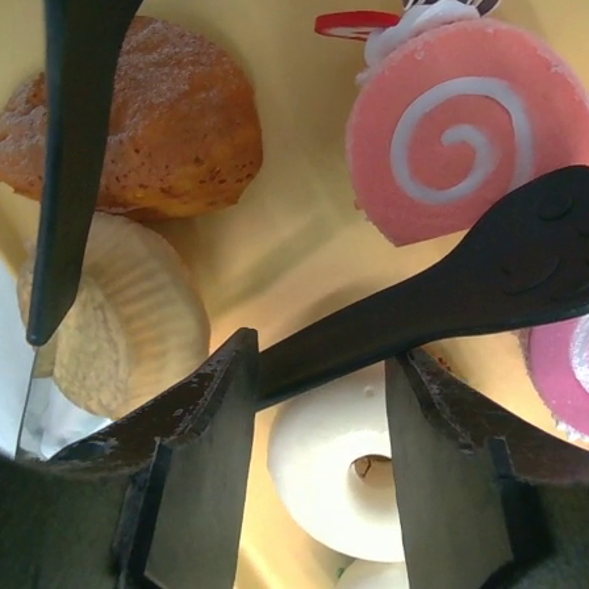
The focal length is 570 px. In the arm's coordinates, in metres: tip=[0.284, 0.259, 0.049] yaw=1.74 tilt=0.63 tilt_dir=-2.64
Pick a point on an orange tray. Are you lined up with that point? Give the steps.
Orange tray: at (287, 254)
Going straight down, the gripper lands at: (322, 338)
Offset right in the image ≈ -0.022 m
Offset up in the image ≈ 0.011 m
Image right, in the arm's axes = (cos(yaw), sin(yaw)) = (cos(1.74), sin(1.74)) = (-0.168, 0.986)
Image up, in the arm's axes = (-sin(yaw), cos(yaw)) = (-0.986, -0.168)
Move = offset right × image right + offset up × image up = -0.022 × (-0.168, 0.986) + 0.011 × (-0.986, -0.168) = (-0.007, -0.024) m
New position = tip + move = (0.284, 0.259) + (-0.007, -0.024) = (0.277, 0.235) m
Distance to move = √((-0.007)² + (-0.024)²) = 0.025 m
Lined up (within 0.02 m)? 0.025 ≥ 0.02, so no
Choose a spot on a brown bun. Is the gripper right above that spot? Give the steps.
Brown bun: at (182, 164)
Going straight down, the gripper lands at: (322, 338)
Offset right in the image ≈ -0.047 m
Offset up in the image ≈ 0.042 m
Image right, in the arm's axes = (cos(yaw), sin(yaw)) = (cos(1.74), sin(1.74)) = (-0.168, 0.986)
Image up, in the arm's axes = (-sin(yaw), cos(yaw)) = (-0.986, -0.168)
Move = offset right × image right + offset up × image up = -0.047 × (-0.168, 0.986) + 0.042 × (-0.986, -0.168) = (-0.034, -0.053) m
New position = tip + move = (0.284, 0.259) + (-0.034, -0.053) = (0.250, 0.206) m
Distance to move = √((-0.034)² + (-0.053)²) = 0.063 m
Lined up (within 0.02 m)? 0.063 ≥ 0.02, so no
